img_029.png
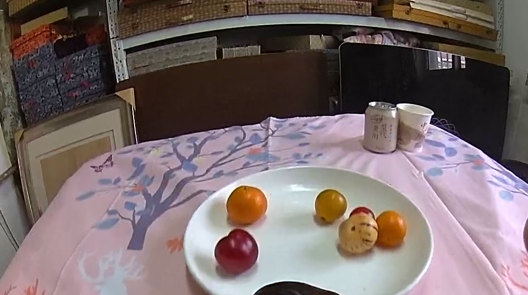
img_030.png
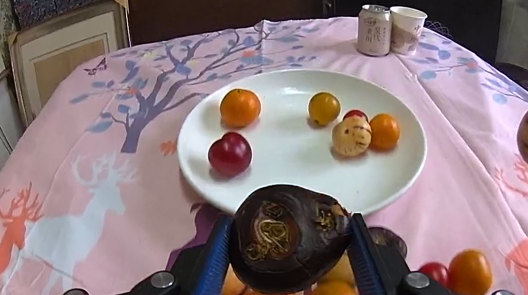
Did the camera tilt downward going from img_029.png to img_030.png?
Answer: yes
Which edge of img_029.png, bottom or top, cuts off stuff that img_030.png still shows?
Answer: bottom
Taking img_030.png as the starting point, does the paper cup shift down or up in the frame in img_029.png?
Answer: down
